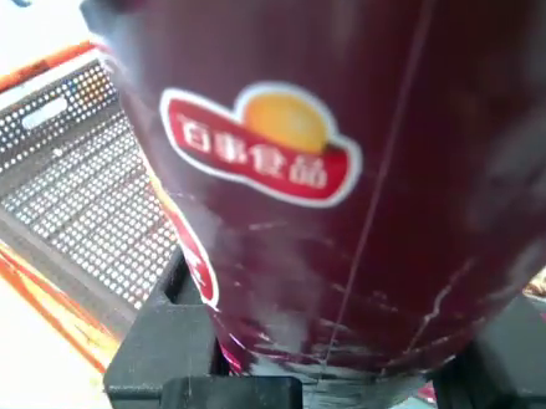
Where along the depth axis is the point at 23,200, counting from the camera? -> About 0.584m.
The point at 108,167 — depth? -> 0.632m.
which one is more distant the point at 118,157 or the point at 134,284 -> the point at 118,157
